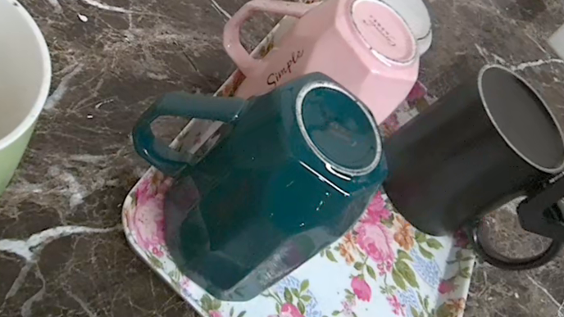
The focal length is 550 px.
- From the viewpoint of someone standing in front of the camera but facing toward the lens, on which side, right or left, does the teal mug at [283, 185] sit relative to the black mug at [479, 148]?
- right
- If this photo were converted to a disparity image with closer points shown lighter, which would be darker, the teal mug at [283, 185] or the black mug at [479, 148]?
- the black mug
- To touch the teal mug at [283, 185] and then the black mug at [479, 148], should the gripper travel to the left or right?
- right
